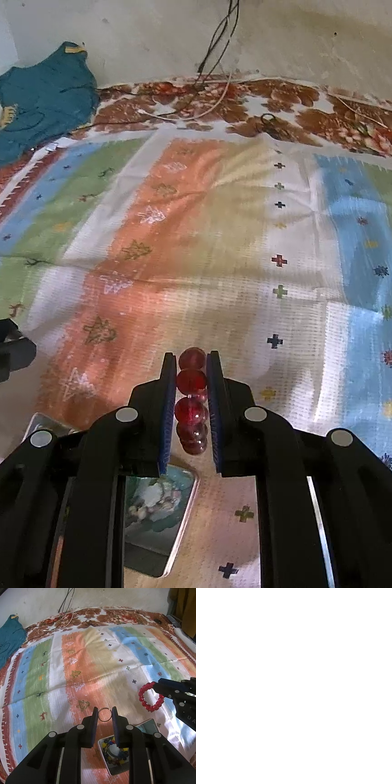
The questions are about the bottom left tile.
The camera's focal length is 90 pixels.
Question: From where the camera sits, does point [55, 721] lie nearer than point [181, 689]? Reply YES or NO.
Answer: NO

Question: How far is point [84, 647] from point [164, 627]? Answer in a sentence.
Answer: I get 89.6 cm.

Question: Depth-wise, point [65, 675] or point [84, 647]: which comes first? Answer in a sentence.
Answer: That's point [65, 675].

